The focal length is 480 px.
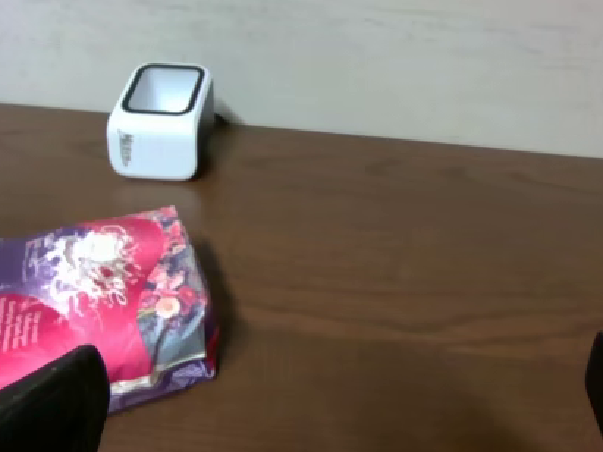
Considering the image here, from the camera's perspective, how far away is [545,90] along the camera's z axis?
0.544m

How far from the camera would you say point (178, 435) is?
265mm

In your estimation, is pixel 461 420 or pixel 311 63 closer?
pixel 461 420

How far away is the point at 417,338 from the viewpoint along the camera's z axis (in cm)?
32.4

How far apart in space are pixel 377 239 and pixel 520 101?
0.292 m

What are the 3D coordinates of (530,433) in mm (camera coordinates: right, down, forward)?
(131, 118, 265)

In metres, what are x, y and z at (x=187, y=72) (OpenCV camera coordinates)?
(-0.122, -0.166, 0.518)

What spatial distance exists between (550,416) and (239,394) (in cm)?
18.4

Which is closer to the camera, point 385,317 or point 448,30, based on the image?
point 385,317

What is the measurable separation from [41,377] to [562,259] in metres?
0.420

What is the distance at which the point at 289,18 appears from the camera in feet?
1.784

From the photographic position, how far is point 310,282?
0.371m

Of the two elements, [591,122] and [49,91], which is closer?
[591,122]

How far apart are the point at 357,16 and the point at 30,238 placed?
0.404m

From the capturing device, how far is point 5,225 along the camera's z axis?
42.5cm

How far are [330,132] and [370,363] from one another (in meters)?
0.373

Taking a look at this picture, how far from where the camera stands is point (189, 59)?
0.589m

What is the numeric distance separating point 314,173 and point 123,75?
290 mm

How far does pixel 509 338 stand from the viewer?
324 mm

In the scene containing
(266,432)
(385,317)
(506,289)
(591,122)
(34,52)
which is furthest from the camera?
(34,52)

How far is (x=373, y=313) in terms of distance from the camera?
0.343 m

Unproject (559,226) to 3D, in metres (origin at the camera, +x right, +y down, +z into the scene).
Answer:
(0.252, 0.001, 0.445)

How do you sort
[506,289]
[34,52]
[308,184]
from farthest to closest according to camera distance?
[34,52] > [308,184] > [506,289]
